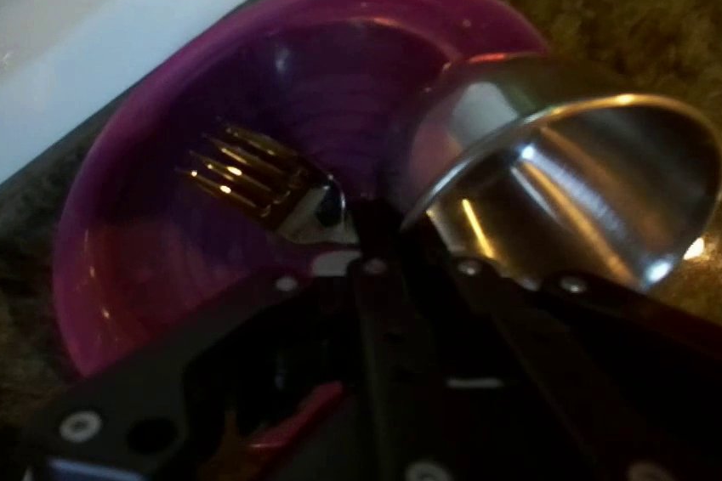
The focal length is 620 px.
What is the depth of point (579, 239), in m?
0.19
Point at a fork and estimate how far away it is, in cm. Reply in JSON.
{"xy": [274, 188], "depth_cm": 19.2}
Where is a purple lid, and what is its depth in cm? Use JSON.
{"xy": [350, 74], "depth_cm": 20.5}
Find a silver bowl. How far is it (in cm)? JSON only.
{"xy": [571, 177], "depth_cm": 18.8}
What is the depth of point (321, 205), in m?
0.19
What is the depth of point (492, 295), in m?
0.12
